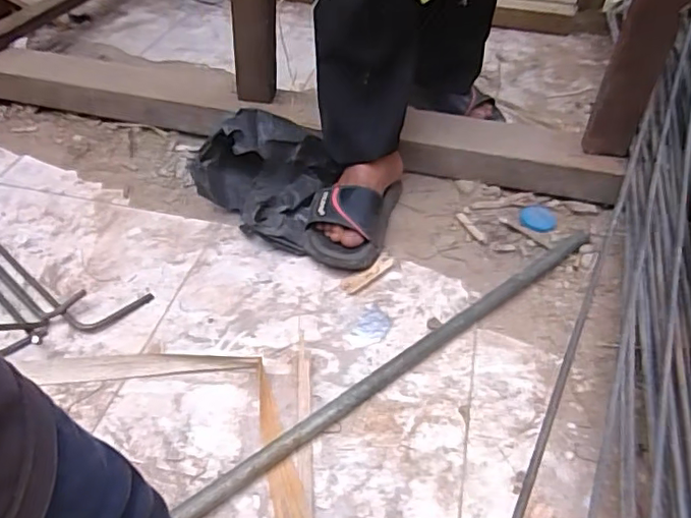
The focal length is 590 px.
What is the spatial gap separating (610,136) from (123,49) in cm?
111.1

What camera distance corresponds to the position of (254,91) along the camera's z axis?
1078mm

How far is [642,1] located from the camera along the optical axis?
84.8 centimetres

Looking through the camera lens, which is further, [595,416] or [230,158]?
[230,158]

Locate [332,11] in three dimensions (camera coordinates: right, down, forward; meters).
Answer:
(-0.018, -0.333, 0.807)

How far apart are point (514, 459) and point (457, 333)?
173mm

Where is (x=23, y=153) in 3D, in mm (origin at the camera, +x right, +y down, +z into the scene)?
(-584, -191, 1065)

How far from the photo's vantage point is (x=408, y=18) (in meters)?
0.815

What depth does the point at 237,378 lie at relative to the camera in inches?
27.23

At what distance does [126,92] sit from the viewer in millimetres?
1084

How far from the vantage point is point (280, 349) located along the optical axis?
0.726 metres

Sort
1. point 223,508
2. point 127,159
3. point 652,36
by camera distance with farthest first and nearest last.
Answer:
1. point 127,159
2. point 652,36
3. point 223,508

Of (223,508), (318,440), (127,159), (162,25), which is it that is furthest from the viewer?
(162,25)

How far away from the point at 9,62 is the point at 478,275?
981mm

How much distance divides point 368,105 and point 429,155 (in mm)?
187

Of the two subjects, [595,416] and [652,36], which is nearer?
[595,416]

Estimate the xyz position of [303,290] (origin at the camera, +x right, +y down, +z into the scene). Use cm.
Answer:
(-5.7, 4.4, 80.4)

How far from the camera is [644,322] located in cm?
68.2

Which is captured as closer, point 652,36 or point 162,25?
point 652,36

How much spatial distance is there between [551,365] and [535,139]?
43.8 cm

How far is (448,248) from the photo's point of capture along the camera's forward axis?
905 millimetres

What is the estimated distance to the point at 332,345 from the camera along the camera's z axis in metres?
0.738

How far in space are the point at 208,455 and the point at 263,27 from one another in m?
0.701
